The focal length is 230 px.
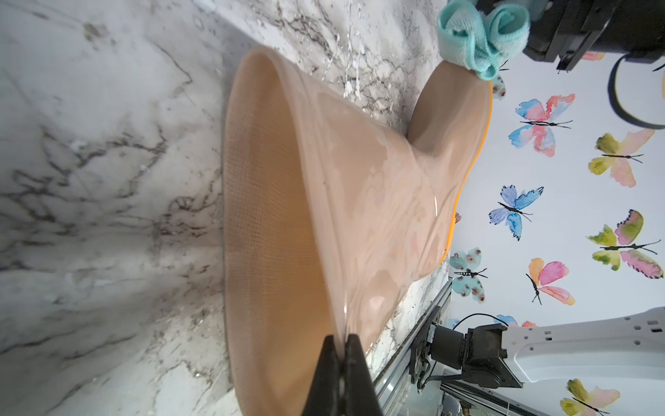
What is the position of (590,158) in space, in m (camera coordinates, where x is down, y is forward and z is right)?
(-0.123, 0.570, 0.626)

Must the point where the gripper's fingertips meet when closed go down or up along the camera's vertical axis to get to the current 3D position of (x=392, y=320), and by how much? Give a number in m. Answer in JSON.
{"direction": "down", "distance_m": 0.089}

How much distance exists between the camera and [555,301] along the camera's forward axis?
1.981 feet

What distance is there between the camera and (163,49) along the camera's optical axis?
0.088 meters

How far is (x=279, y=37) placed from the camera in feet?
0.427

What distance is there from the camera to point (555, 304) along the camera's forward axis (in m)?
0.604

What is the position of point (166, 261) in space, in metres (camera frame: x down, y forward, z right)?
(0.019, 0.095, -0.069)

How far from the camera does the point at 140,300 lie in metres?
0.089

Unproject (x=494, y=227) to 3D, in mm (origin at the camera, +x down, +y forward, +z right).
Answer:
(42, 680, 465)

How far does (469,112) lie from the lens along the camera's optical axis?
231mm

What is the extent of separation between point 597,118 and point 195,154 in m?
0.857

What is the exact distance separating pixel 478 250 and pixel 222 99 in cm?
78.3

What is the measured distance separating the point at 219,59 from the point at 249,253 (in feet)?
0.280

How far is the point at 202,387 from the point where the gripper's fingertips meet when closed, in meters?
0.072

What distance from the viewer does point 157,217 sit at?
91 mm

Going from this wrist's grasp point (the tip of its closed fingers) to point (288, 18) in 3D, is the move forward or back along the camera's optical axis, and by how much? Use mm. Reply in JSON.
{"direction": "forward", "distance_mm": 39}

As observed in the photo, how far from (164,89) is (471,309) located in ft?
2.802

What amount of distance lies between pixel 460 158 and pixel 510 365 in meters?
0.328

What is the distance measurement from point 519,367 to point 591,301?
1.333ft

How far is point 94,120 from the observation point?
0.246ft

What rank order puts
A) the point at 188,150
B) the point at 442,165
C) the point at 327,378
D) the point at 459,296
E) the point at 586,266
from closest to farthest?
the point at 327,378, the point at 188,150, the point at 442,165, the point at 586,266, the point at 459,296

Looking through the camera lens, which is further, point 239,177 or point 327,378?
point 239,177

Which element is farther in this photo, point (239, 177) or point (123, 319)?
point (239, 177)

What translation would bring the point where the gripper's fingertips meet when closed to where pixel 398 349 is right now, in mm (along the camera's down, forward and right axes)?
(150, 267, 98)

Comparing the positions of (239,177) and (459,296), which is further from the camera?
(459,296)

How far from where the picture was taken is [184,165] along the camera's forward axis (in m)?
0.097

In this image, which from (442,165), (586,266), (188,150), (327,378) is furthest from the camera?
(586,266)
